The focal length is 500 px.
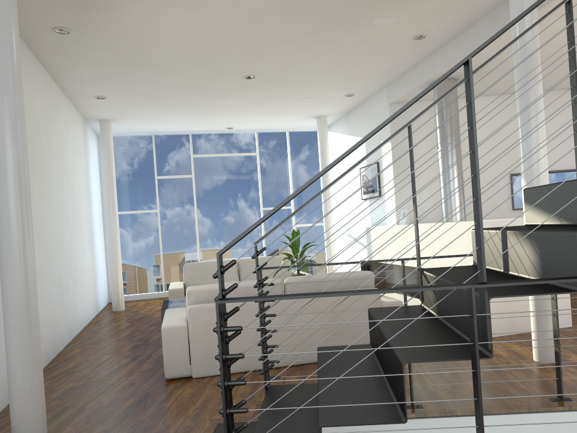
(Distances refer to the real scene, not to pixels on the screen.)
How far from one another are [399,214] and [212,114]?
269cm

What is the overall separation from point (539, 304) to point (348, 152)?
6.96ft

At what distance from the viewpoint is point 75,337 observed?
469 centimetres

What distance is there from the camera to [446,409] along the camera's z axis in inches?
91.4

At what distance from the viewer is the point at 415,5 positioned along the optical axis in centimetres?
355

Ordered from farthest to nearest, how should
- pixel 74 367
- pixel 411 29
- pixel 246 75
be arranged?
1. pixel 246 75
2. pixel 411 29
3. pixel 74 367

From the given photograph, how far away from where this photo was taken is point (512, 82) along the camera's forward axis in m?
5.01

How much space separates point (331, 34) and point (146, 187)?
4284 millimetres

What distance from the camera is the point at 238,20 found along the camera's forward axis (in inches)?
141

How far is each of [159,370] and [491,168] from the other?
163 inches

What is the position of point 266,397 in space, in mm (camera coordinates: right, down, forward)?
(-96, 729, 2166)

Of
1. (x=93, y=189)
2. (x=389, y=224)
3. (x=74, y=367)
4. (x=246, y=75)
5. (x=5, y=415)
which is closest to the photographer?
(x=5, y=415)

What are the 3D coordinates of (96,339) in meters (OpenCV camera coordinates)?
(-1.76, 1.00, 4.57)

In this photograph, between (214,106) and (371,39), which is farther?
(214,106)

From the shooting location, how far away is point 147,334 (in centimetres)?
462

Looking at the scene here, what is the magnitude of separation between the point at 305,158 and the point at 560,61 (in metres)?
4.13

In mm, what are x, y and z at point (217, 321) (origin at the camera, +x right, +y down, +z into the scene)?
(-193, 249, 1353)

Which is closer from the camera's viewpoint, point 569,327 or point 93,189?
point 569,327

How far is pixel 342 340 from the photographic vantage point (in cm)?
330

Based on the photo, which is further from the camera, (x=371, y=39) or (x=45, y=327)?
(x=371, y=39)

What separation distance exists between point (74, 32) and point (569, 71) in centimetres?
320

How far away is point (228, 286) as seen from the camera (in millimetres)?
3208

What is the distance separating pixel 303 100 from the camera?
5985 millimetres
